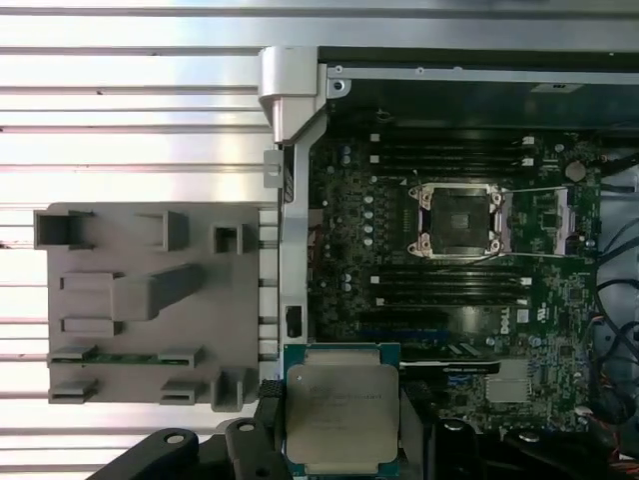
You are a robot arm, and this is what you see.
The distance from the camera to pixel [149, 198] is 40.8 cm.
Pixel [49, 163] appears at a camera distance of 40.6 cm.
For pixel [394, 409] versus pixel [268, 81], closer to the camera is pixel [394, 409].
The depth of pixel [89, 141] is 40.5 cm.
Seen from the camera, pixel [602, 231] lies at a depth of 41.2 cm.
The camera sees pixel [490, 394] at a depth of 39.7 cm.
